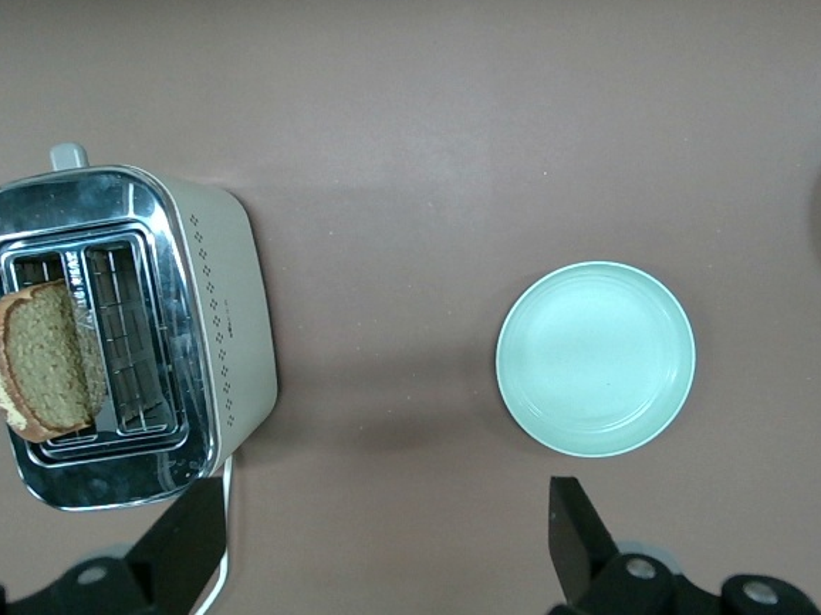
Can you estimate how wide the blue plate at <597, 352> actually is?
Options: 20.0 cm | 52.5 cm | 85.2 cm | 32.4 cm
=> 20.0 cm
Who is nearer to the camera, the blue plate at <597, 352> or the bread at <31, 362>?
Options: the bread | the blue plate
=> the bread
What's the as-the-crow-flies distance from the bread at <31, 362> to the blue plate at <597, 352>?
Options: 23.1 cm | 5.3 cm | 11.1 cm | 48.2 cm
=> 48.2 cm
